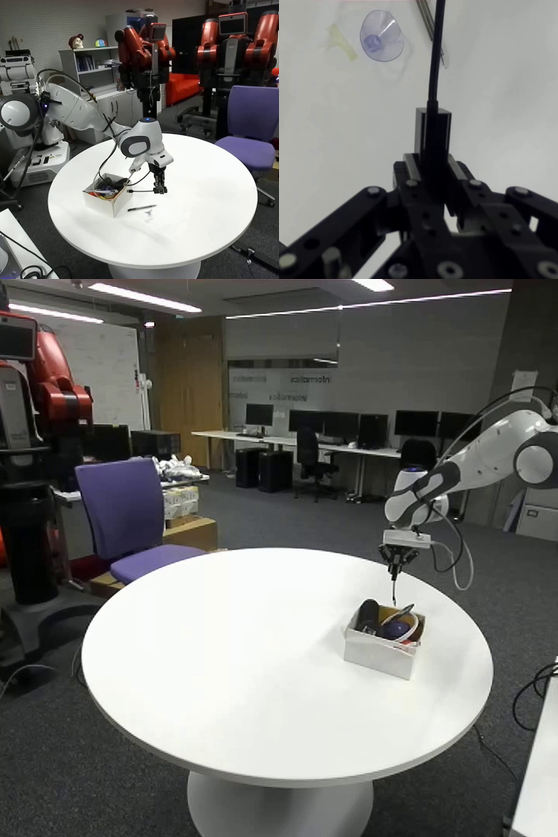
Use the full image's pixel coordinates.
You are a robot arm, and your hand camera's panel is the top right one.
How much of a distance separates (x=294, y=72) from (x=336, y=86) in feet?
0.140

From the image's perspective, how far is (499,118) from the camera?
30.5 cm

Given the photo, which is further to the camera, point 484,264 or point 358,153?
point 358,153

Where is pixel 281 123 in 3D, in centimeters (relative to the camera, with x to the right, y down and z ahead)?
(-14.7, -1.7, 26.6)

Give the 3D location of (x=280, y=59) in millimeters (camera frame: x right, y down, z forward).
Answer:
(-131, -77, 237)

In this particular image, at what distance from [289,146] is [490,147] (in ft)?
0.750

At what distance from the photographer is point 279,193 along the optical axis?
30.8 centimetres

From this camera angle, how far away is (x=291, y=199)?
315 mm

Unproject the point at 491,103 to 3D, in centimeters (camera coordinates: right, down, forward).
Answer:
(7.5, -3.7, 29.4)

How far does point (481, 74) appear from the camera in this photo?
277mm

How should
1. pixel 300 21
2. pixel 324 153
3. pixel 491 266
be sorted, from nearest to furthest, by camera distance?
1. pixel 491 266
2. pixel 300 21
3. pixel 324 153

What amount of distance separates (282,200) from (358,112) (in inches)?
6.16

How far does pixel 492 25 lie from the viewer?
0.842ft

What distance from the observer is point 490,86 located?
0.285 metres

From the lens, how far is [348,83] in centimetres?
25.8

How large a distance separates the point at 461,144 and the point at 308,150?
0.174m

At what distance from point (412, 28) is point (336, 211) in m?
0.196

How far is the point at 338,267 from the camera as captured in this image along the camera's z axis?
0.273ft

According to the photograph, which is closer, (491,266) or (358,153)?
(491,266)

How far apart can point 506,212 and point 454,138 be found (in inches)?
8.12

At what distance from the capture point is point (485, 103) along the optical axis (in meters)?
0.293

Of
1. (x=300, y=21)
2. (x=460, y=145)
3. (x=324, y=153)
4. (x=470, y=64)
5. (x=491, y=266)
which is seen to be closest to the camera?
(x=491, y=266)

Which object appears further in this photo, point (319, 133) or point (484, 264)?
point (319, 133)
